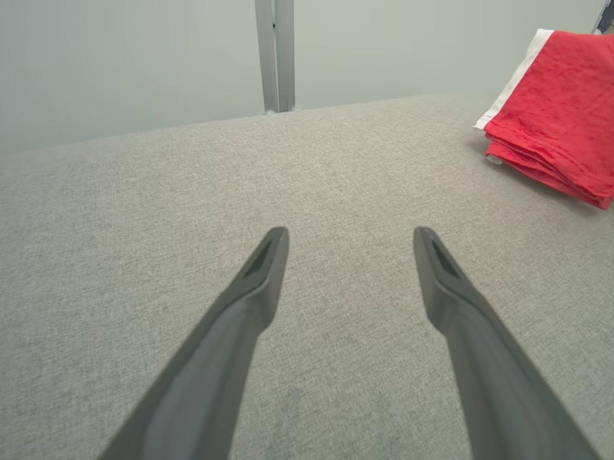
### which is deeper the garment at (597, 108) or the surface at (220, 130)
the surface at (220, 130)

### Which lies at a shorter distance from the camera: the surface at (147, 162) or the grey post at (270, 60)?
the surface at (147, 162)

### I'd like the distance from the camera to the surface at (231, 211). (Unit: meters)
roughly 0.262 meters

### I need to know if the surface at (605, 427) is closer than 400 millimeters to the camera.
yes

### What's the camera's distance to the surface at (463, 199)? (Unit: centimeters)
roughly 27.8 centimeters

